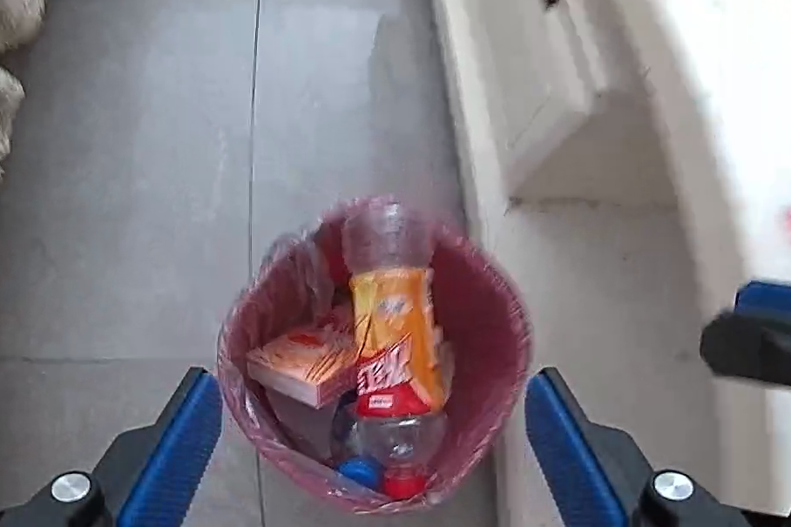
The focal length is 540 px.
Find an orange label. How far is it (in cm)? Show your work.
Pixel: (397, 358)
Edges: (393, 268), (401, 415)
Span in the image = √((401 − 393)² + (415 − 268)²) = 147 px
True span ≈ 10.1 cm
Distance from the camera = focal length × true span ÷ span in the image = 540 × 10.1 ÷ 147 = 37.1 cm
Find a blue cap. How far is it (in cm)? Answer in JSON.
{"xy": [363, 471], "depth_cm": 37.2}
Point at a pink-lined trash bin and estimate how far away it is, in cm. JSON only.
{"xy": [480, 314], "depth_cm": 45.2}
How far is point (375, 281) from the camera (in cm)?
37.1
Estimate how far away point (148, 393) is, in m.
0.56
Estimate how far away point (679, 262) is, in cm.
61.9
